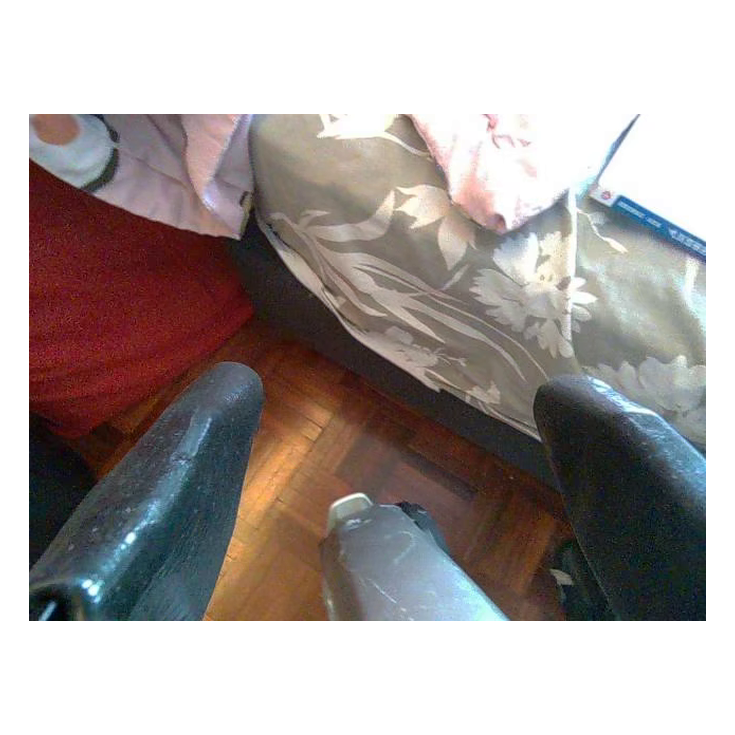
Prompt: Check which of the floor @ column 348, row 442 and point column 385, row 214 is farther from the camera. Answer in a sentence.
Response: Ranking the floor @ column 348, row 442 and point column 385, row 214 by depth, the farther comes out as the floor @ column 348, row 442.

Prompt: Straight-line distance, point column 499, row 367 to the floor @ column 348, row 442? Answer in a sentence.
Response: The floor @ column 348, row 442 lies at a distance from point column 499, row 367 of about 32.6 cm.

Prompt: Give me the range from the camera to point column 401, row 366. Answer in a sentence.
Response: The camera sees point column 401, row 366 at a depth of 51.2 cm.

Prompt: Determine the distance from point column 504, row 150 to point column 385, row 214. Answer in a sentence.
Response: The Euclidean distance from point column 504, row 150 to point column 385, row 214 measures 9.9 cm.

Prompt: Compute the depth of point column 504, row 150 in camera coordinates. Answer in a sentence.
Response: From where the picture was taken, point column 504, row 150 is about 29.8 cm away.

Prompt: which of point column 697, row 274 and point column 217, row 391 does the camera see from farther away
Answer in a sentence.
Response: Between point column 697, row 274 and point column 217, row 391, the more distant from the lens is point column 697, row 274.

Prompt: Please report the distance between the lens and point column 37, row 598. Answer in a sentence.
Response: Relative to the camera, point column 37, row 598 sits at a depth of 4.7 cm.

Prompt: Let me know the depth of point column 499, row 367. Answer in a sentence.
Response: In camera coordinates, point column 499, row 367 has a depth of 41.1 cm.

